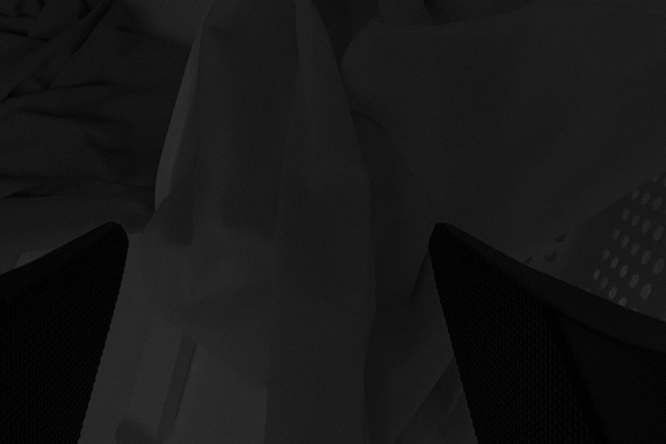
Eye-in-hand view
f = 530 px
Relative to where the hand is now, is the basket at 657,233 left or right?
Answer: right
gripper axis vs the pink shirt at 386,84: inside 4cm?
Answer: no
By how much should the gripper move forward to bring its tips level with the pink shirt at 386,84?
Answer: 11.2cm
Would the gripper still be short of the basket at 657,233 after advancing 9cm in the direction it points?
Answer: no
